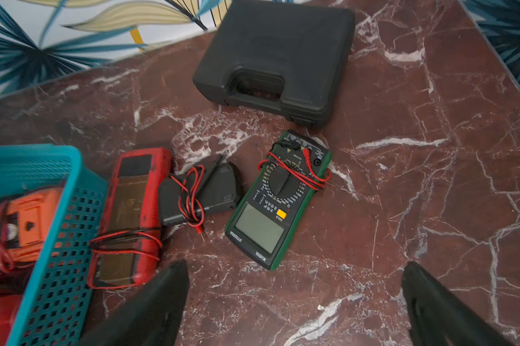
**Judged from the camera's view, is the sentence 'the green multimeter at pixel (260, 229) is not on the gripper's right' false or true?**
true

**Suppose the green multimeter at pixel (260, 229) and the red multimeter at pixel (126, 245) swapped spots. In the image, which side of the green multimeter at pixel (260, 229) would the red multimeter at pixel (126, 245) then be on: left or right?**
right

